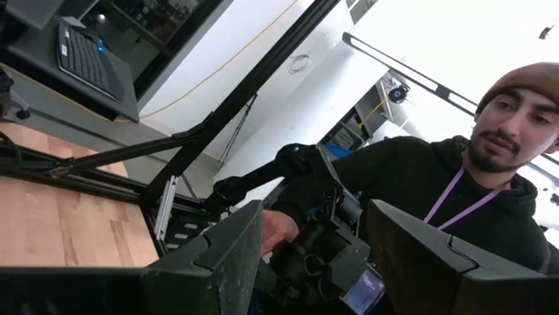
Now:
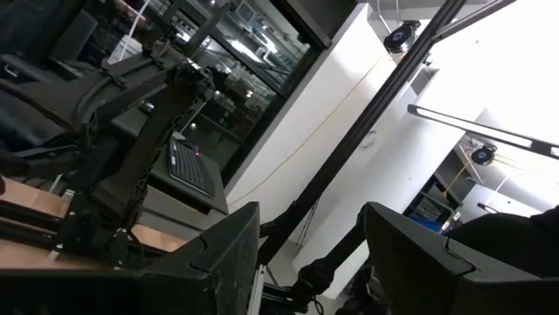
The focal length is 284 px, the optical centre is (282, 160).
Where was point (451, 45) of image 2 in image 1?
out of view
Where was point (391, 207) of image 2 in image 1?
[312, 133]
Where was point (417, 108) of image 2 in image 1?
[351, 38]
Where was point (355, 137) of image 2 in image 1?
[284, 50]
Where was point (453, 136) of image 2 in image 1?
[378, 71]
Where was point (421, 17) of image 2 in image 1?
out of view
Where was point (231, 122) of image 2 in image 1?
[151, 21]
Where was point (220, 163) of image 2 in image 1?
[134, 66]
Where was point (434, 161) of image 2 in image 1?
[356, 94]
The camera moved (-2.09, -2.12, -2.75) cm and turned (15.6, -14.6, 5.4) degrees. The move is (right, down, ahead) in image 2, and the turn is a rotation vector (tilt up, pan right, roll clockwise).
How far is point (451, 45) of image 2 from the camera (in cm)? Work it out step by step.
Same point in image 1: out of view, so can't triangulate
Depth by eye ≈ 280.4 cm
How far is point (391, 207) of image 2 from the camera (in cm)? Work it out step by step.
Same point in image 1: (312, 133)
Lens distortion: small
With the camera's turn undone = (312, 133) rotated by (-15.6, 14.6, -5.4) degrees = (391, 205)
Shift in y = 205 − 207 = -2 px, too small to triangulate
Depth by eye ≈ 298.8 cm
